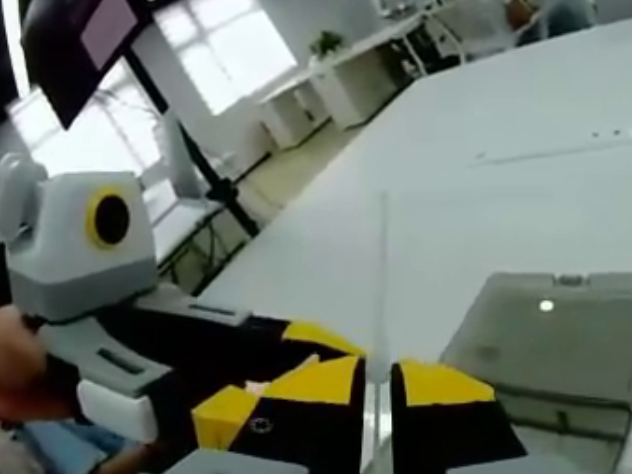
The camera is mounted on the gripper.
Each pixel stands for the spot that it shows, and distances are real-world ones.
Straight-line distance, the spot at (301, 226) to the spot at (96, 153)? Roughly is fine.
456 cm
Straight-line distance, the spot at (146, 385) to the spot at (213, 314)? Roughly is fine.
8 cm
Straight-line distance, the spot at (310, 250) to the spot at (164, 12)? Roughly is fine.
542 cm
whether the spot at (310, 250) is farther from the viewer than the spot at (164, 12)
(yes/no)
No
Given 50 cm, is the spot at (301, 226) nearer the camera than that? (yes/no)
No
Let me know the depth of the spot at (146, 385). Roughly is fine.
It's roughly 12 cm from the lens.
what depth is the spot at (483, 36) at
Roughly is fine.
187 cm.
